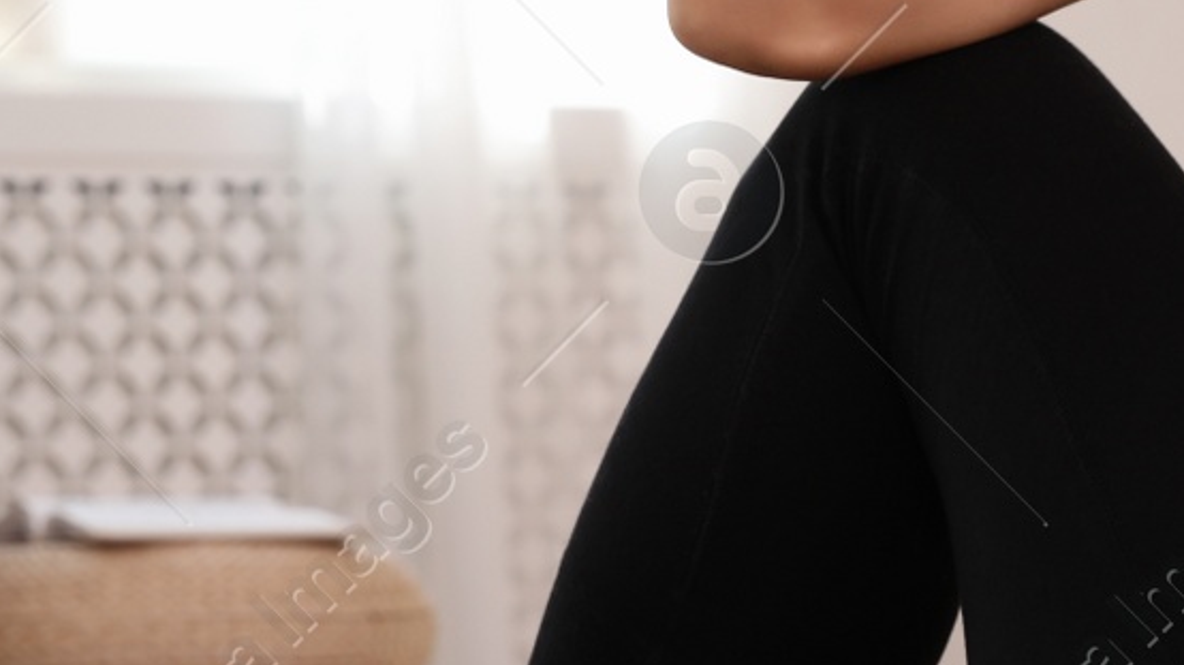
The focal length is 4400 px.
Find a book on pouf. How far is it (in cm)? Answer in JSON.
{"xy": [165, 518], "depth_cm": 393.8}
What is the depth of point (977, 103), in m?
2.23
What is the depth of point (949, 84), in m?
2.24
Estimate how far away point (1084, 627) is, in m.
2.16
